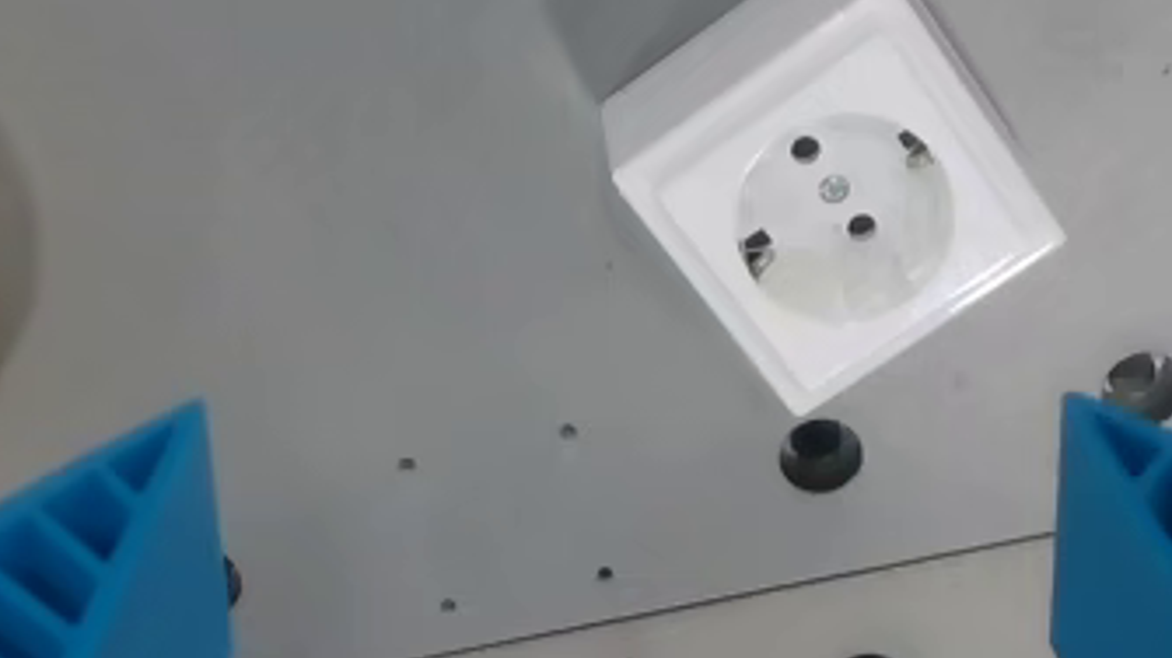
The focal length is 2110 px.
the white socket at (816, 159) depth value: 39.7 centimetres
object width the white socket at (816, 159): 6.2 centimetres
